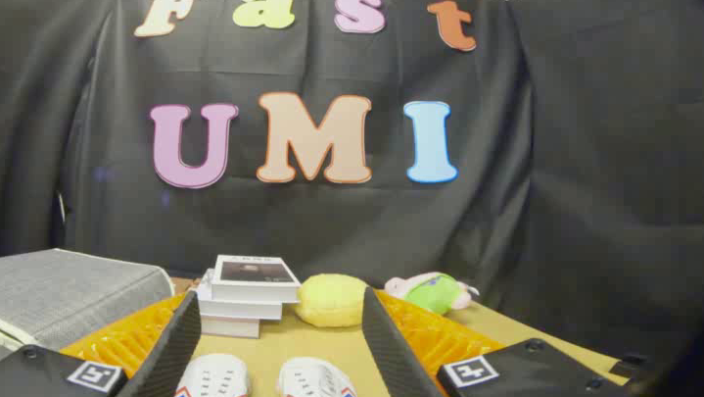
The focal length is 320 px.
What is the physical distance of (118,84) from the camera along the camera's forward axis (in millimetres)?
742

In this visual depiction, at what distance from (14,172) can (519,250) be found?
1639 mm

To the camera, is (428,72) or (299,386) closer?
(299,386)

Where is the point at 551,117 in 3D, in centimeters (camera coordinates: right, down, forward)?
(70.5, -28.6, 91.2)

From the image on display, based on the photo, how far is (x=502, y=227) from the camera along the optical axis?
1.010m

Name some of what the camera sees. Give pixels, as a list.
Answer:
- grey storage box (39, 301)

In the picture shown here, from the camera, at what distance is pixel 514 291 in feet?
3.322

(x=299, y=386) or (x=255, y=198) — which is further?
(x=255, y=198)

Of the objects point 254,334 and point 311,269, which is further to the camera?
point 311,269

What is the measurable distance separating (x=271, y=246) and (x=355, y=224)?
0.261 m

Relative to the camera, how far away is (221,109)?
0.856 m

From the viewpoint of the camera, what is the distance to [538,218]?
0.969 metres

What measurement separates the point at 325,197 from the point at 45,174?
0.886 m

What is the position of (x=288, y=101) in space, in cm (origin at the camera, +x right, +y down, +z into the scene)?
(-18.3, -33.1, 90.1)

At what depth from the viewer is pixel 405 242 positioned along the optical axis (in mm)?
983

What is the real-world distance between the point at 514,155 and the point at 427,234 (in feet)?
1.439

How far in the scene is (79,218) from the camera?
28.76 inches

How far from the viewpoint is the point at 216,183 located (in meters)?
0.874
